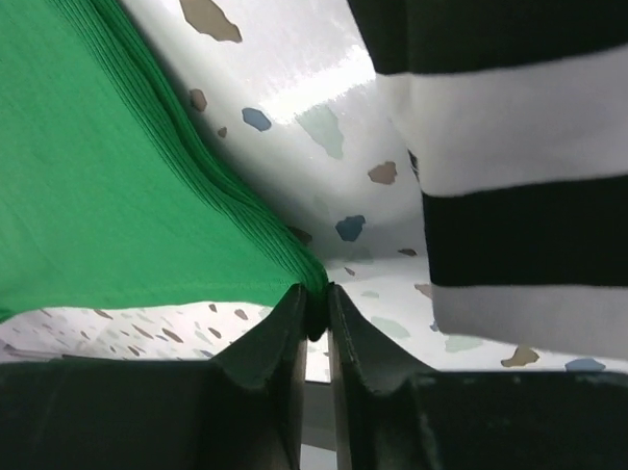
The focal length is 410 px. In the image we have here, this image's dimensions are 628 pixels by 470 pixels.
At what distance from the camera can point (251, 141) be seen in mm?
135

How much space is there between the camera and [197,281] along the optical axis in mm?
214

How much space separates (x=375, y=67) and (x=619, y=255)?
5.2 centimetres

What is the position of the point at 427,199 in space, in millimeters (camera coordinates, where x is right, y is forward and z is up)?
(19, 68, 6)

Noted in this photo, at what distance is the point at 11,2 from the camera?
4.95 inches

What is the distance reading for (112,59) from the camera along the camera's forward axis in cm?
11.9

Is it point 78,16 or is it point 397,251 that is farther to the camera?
point 397,251

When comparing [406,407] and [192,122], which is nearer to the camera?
[406,407]

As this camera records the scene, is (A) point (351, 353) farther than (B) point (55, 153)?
No

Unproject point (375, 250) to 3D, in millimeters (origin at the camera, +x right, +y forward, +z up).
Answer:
(23, 150, -6)

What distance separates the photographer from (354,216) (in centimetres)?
14.2

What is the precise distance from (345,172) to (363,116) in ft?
0.069

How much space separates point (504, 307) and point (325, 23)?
0.247ft

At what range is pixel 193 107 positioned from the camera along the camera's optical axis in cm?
13.4

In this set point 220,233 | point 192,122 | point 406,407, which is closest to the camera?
point 406,407

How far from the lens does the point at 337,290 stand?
0.131 meters

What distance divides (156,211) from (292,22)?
4.16 inches

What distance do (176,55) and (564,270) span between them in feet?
0.378

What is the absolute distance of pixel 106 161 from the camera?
0.164 meters

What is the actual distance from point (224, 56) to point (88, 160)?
3.48 inches

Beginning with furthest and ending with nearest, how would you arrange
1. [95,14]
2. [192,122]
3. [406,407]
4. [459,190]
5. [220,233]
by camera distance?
[220,233] > [192,122] > [95,14] > [459,190] > [406,407]

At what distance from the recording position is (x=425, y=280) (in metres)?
0.151

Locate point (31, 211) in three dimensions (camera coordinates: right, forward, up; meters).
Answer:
(-0.160, 0.232, 0.013)
